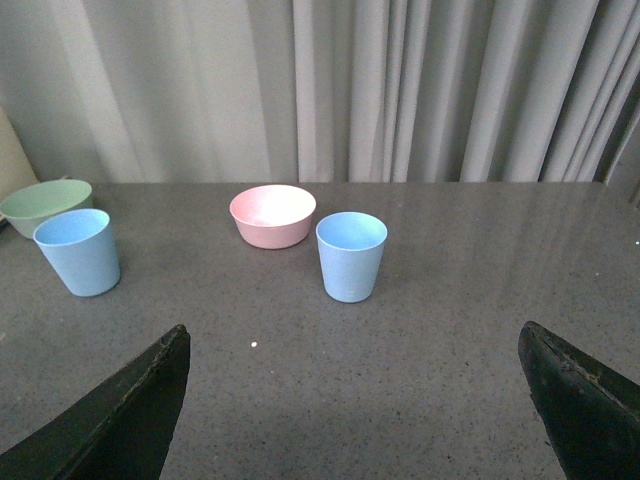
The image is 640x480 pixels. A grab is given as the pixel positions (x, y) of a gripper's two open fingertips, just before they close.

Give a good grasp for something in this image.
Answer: [[310, 250], [390, 253]]

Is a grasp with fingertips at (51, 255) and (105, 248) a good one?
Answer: No

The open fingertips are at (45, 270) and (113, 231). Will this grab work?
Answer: Yes

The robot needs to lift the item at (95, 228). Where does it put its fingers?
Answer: [[36, 262], [121, 237]]

